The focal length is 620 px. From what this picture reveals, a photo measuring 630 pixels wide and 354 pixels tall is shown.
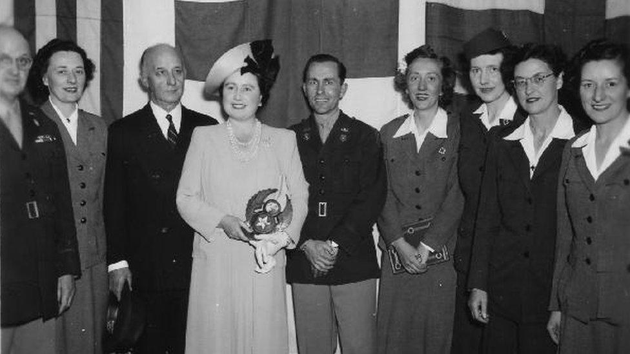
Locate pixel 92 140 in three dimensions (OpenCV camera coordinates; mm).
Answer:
(-1203, -196, 3334)

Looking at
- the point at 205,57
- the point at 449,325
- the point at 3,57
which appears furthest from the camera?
the point at 205,57

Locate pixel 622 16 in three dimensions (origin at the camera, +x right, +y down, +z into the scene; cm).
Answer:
(192, -100, 385)

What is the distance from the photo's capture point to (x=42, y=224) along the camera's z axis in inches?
108

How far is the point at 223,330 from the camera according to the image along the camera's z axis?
2.94 m

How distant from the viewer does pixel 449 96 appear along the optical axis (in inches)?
149

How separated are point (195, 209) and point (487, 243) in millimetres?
1464

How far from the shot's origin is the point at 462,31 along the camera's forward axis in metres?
4.23

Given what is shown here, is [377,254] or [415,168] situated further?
[377,254]

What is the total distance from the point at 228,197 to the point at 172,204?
446 mm

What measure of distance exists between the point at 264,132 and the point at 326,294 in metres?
1.01

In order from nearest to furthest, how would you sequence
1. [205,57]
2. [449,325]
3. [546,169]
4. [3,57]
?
1. [3,57]
2. [546,169]
3. [449,325]
4. [205,57]

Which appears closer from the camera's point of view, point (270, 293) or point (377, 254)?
point (270, 293)

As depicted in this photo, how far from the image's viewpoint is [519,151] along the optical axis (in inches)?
118

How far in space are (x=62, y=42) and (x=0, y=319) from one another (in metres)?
1.57

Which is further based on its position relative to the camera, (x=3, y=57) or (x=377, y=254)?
(x=377, y=254)

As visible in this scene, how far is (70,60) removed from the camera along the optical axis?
328cm

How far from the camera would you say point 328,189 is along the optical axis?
3.51 metres

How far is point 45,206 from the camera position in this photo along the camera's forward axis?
109 inches

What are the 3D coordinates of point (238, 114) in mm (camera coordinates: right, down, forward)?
(-381, -312, 3068)

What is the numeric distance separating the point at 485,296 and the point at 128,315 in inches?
71.8

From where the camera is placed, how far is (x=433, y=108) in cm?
362

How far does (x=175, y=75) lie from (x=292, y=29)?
1087mm
